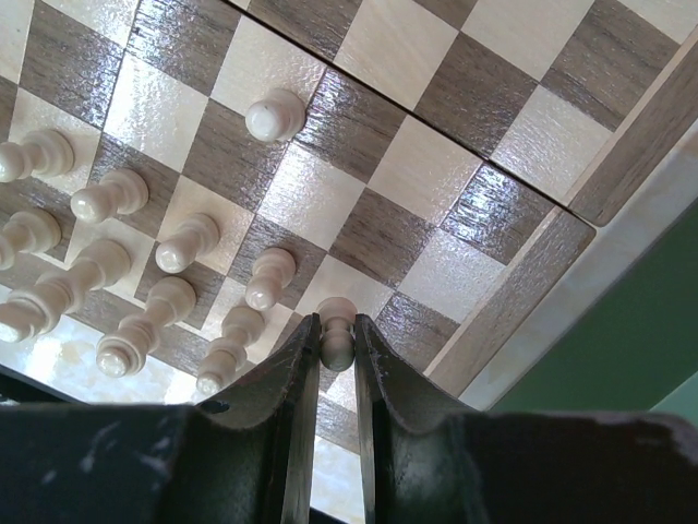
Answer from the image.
the pawn at (45, 155) forward separation from the jaw tips along the gripper's axis: 1.7 inches
the pawn at (45, 155) left-right relation to gripper: left
